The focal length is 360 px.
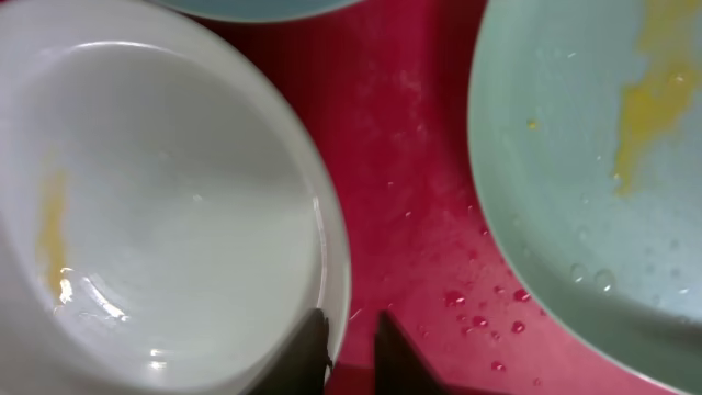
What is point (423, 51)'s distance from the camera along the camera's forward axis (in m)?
0.121

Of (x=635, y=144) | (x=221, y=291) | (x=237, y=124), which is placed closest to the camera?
(x=635, y=144)

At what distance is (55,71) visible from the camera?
13.5cm

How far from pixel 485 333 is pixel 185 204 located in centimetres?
13.7

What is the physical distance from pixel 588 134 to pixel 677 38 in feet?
0.110

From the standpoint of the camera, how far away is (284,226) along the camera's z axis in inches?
5.83

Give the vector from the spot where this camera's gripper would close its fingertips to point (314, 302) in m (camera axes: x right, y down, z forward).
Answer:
(-0.014, 0.011, 0.058)

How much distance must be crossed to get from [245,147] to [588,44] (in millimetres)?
121

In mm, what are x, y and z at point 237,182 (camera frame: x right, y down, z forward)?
(-45, -6, 145)

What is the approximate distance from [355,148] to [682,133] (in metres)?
0.103

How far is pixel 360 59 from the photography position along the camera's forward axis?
0.125m

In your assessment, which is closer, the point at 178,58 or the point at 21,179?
the point at 178,58

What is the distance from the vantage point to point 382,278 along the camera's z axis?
149 mm

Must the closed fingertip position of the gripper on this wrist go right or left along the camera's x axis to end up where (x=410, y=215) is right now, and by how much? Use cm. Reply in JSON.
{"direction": "right", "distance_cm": 2.5}

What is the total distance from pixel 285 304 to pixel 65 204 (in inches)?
4.21

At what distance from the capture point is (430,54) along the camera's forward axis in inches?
4.74

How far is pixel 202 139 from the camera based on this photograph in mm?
141

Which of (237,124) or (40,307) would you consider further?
(40,307)

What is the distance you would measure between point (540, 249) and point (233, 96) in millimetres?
124

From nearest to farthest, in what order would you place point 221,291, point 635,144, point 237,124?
point 635,144, point 237,124, point 221,291

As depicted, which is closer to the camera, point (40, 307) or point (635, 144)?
point (635, 144)

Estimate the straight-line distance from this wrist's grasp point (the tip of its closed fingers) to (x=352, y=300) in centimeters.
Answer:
6.1

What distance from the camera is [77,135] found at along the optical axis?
0.475 feet

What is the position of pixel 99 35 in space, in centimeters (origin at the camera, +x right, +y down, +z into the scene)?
(-9.1, -5.9, 13.0)

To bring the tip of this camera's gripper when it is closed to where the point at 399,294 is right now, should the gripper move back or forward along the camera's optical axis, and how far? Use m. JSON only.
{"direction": "forward", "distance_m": 0.055}

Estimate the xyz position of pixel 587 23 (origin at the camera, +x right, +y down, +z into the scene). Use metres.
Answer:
(0.073, -0.052, 0.107)

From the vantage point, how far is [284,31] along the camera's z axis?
12.6 centimetres
